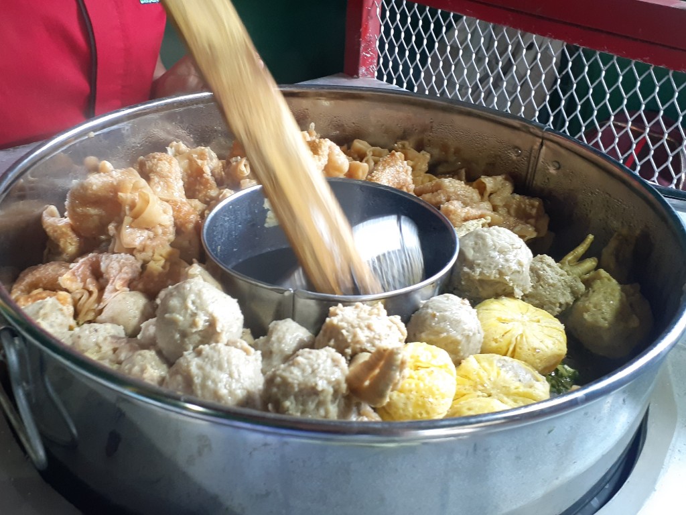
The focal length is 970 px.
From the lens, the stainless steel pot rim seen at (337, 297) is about 0.542 metres away.
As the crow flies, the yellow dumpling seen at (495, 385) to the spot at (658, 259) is 0.162 metres.
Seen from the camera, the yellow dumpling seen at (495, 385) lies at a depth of 0.530 metres.
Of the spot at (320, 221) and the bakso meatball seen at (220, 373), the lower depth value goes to the bakso meatball seen at (220, 373).
